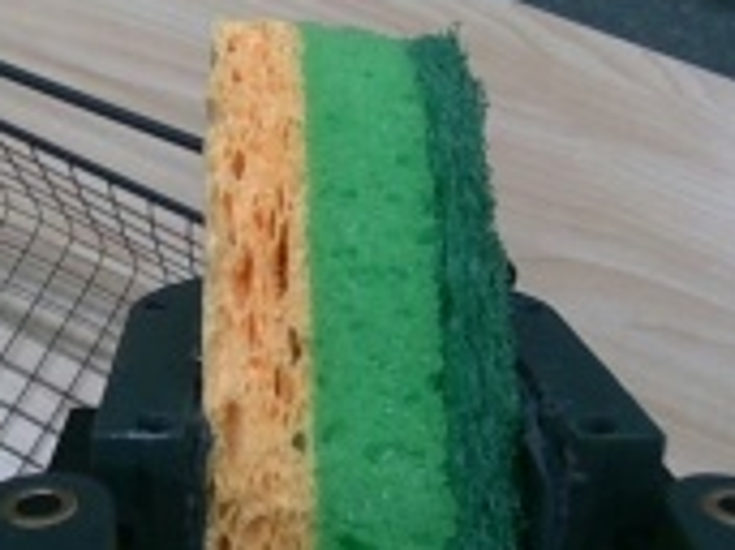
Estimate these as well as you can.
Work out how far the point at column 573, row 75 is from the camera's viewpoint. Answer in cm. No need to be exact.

41

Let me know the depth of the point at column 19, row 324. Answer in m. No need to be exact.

0.31

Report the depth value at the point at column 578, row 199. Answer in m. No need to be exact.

0.38

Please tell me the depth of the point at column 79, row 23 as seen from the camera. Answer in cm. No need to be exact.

38

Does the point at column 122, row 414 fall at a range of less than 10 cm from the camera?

yes

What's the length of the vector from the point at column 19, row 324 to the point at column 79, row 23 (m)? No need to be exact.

0.14

